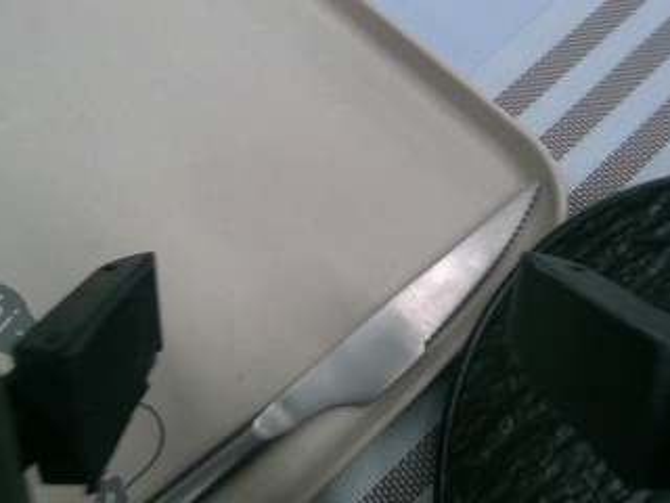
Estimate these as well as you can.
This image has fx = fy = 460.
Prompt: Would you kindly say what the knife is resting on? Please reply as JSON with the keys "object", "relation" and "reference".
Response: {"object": "knife", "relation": "on", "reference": "beige tray"}

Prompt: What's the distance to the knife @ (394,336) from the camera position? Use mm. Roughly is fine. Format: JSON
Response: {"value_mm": 159}

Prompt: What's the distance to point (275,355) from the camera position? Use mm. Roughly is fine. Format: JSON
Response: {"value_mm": 157}

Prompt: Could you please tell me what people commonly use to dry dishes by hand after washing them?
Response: A tea towel

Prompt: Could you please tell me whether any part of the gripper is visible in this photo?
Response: Yes, both fingers are visible.

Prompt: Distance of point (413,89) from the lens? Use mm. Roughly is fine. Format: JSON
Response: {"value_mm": 183}

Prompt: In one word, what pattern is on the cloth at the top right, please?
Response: Striped

